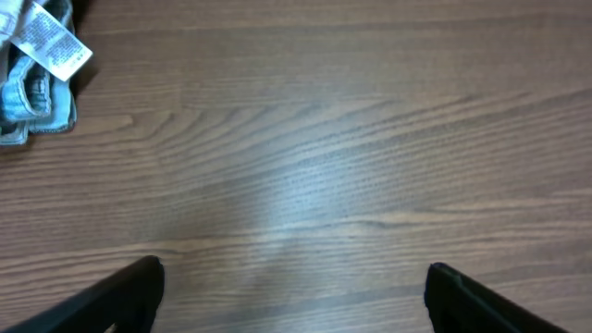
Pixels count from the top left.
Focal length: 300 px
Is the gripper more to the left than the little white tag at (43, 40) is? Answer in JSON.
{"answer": false}
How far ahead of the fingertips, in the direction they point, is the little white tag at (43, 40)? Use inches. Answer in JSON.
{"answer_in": 7.3}
